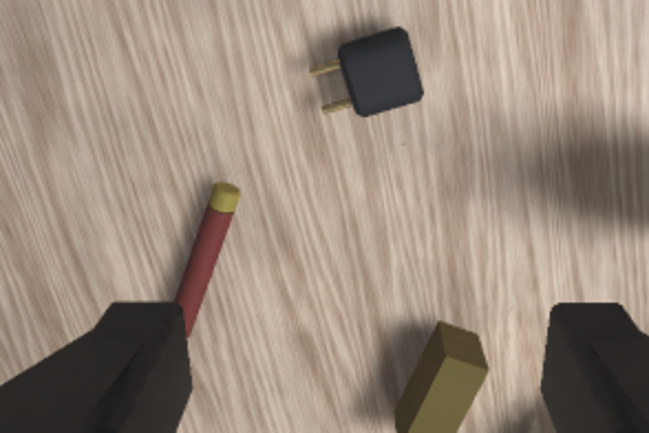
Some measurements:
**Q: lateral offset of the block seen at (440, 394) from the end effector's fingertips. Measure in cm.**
That's 3.8 cm right.

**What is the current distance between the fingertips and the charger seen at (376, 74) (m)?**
Close to 0.200 m.

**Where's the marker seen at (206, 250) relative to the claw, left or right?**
Left!

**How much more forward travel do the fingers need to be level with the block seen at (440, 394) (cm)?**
Estimated 18.2 cm.

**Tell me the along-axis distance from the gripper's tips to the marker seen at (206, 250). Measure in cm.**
20.5 cm from the fingertips.

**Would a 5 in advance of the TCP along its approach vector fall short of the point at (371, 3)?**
Yes.

